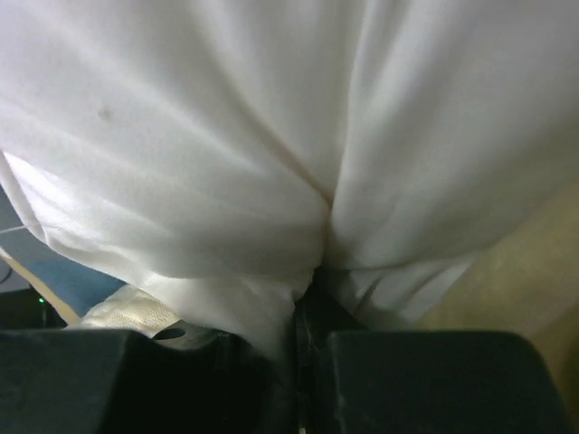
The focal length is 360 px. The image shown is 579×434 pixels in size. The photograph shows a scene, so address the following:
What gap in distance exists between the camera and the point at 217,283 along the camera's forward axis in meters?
0.09

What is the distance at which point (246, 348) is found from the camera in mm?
81

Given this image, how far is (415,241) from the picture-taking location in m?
0.10

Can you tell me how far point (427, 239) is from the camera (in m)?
0.10

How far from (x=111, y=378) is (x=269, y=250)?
6.6 centimetres

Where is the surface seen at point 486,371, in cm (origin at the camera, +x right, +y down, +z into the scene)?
(1.8, 1.4, 3.4)

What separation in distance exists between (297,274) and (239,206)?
0.088 feet

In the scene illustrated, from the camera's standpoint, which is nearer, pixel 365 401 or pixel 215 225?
pixel 365 401

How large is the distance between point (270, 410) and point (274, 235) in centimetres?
4.1

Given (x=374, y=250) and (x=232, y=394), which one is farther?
(x=374, y=250)

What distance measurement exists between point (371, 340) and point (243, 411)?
54 mm

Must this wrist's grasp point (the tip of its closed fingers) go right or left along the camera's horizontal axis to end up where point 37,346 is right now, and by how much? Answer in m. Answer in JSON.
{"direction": "left", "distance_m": 0.020}

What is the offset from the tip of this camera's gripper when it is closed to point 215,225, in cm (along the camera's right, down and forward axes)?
(-1.5, -1.7, -5.6)

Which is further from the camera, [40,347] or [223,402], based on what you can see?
[223,402]

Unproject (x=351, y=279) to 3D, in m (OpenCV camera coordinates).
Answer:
(0.018, 0.019, 0.111)

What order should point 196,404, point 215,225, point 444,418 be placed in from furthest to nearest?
point 215,225
point 196,404
point 444,418

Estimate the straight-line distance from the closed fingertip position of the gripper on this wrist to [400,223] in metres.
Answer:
0.07

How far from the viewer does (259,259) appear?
97mm

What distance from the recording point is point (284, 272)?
0.10 m

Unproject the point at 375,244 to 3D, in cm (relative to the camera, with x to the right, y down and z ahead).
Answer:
(2.3, 0.8, 10.1)

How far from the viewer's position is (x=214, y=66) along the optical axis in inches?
3.20

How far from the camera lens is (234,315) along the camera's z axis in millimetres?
86

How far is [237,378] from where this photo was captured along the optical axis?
2.89 inches

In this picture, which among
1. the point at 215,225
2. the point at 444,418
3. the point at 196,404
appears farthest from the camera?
the point at 215,225
